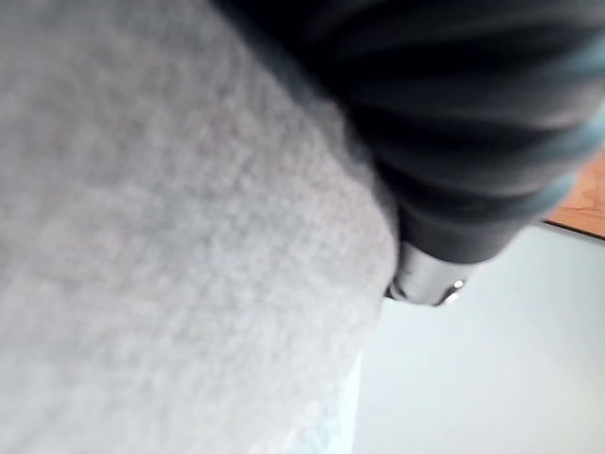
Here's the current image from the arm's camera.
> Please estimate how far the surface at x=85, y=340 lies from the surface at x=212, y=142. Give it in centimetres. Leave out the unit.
3.4
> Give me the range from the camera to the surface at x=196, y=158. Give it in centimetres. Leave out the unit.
4.5
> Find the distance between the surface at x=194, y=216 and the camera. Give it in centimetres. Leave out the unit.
4.6
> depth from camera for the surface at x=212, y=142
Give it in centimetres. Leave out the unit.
4.6
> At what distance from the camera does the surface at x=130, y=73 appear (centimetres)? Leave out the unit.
4.9
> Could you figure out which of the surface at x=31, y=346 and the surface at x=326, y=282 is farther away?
surface at x=326, y=282
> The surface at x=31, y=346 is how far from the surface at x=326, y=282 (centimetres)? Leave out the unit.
4.8
